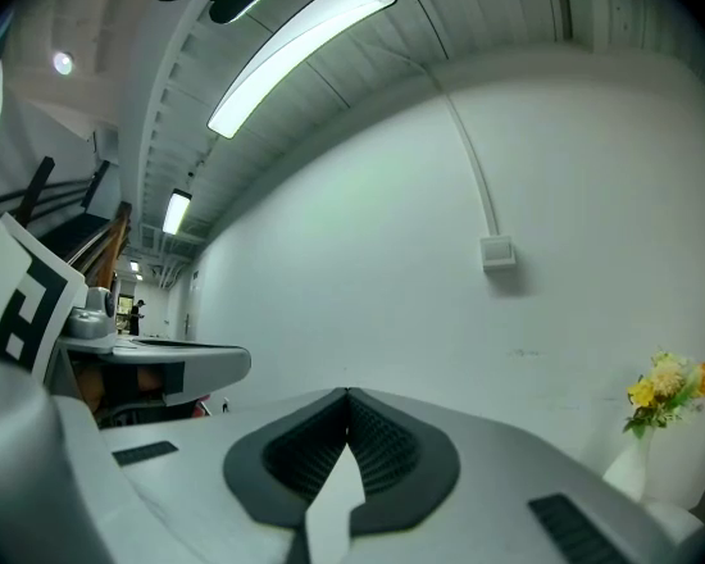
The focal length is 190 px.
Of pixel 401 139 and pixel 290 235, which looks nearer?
pixel 401 139

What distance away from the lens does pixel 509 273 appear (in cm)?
45.1

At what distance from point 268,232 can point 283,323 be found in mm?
697

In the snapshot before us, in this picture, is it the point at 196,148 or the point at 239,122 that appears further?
the point at 196,148

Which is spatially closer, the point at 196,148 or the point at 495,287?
the point at 495,287

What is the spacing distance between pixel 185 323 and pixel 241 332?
260.8 centimetres

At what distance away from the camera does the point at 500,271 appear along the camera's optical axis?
1.531 feet

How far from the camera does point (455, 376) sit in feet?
1.568

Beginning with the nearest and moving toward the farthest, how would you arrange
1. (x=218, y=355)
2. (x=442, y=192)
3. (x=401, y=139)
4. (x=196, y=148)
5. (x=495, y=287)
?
1. (x=218, y=355)
2. (x=495, y=287)
3. (x=442, y=192)
4. (x=401, y=139)
5. (x=196, y=148)

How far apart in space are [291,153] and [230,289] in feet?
4.241

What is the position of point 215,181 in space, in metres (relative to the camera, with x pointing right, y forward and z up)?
(-1.487, 1.722, 1.122)

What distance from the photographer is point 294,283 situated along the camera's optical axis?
98.3 centimetres

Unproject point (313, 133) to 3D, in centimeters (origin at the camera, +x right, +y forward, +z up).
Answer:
(-29.4, 127.8, 115.0)

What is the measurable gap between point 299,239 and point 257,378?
89.8cm

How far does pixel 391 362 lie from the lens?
599mm

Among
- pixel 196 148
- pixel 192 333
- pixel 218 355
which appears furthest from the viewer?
pixel 192 333

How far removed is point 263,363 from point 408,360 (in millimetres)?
877

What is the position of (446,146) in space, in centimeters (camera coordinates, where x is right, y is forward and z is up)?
(36.9, 63.1, 52.9)

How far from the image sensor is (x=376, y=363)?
2.068 feet

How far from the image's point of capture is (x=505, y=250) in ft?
1.416

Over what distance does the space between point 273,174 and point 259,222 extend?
1.551 feet

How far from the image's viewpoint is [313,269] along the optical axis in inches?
36.05

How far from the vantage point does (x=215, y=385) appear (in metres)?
0.110
